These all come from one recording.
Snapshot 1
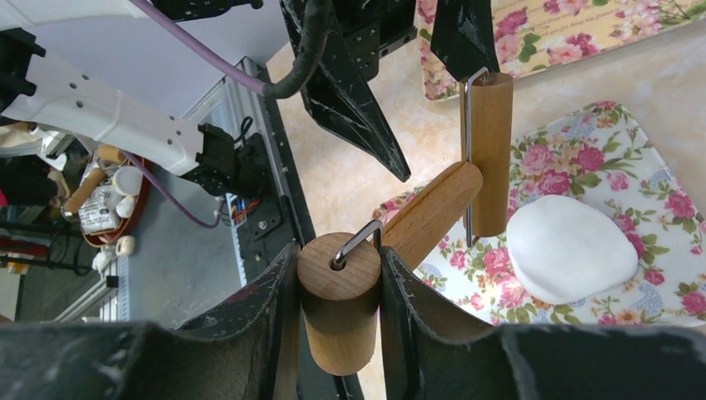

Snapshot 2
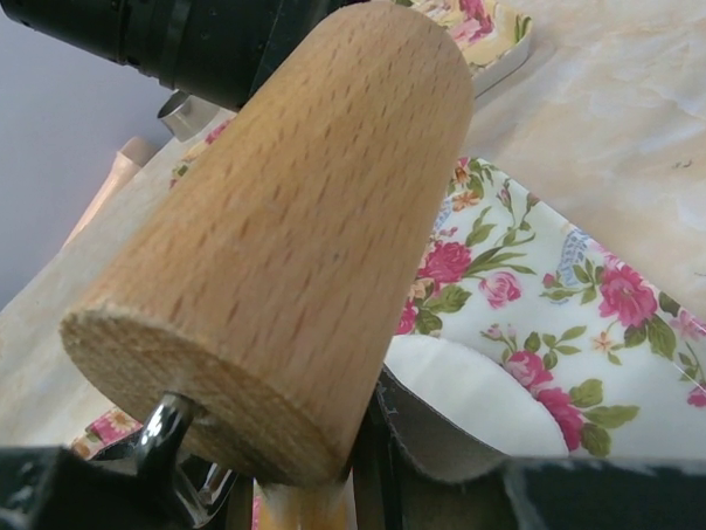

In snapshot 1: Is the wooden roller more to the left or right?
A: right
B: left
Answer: A
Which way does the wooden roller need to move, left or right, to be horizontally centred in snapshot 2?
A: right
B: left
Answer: A
